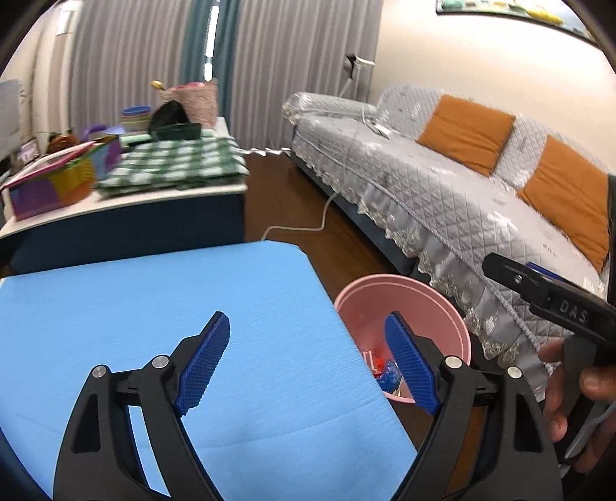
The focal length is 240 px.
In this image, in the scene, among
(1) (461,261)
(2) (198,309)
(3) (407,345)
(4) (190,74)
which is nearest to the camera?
(3) (407,345)

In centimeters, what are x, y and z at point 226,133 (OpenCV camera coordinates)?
(-29.0, -41.7, 72.8)

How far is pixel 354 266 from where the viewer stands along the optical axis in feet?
2.886

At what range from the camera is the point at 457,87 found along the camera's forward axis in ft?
3.402

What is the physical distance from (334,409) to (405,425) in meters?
0.399

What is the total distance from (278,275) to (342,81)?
2259 millimetres

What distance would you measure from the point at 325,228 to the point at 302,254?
690 millimetres

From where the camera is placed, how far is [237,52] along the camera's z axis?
1.391m

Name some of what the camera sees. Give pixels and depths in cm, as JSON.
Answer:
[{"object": "blue tabletop", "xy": [154, 308], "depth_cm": 25.7}]

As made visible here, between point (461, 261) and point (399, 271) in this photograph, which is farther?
point (399, 271)

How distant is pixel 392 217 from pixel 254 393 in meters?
0.713

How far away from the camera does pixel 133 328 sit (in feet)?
0.740

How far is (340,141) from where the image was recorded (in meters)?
1.016

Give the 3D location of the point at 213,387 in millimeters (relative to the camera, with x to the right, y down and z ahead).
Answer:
(-96, 138, 199)

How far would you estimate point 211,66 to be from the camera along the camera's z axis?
1425mm

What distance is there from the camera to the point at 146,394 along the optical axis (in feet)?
0.164

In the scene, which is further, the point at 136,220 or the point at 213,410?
the point at 136,220

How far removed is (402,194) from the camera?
2.348 ft
